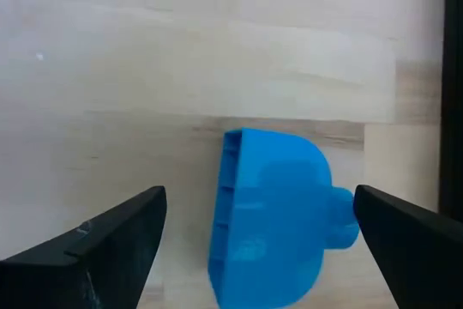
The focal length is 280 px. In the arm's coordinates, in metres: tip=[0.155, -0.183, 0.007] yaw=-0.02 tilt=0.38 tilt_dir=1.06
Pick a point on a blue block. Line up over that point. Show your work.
Blue block: at (267, 218)
Going straight down, the gripper lands at: (267, 199)
Offset right in the picture ~ -0.002 m
Offset up in the picture ~ -0.005 m
Picture right, in the arm's axes = (cos(yaw), sin(yaw)) = (cos(-0.02), sin(-0.02)) = (1.000, -0.020)
Picture up, in the arm's axes = (-sin(yaw), cos(yaw)) = (0.020, 1.000)
Move = offset right * picture right + offset up * picture up = -0.002 * (1.000, -0.020) + (-0.005) * (0.020, 1.000) = (-0.002, -0.005) m
Goal = tip + move = (0.155, -0.183) + (-0.002, -0.005) = (0.153, -0.188) m
Distance to move = sqrt((-0.002)**2 + (-0.005)**2) = 0.005 m
Lined up before moving (within 0.02 m)? 0.005 < 0.02, so yes
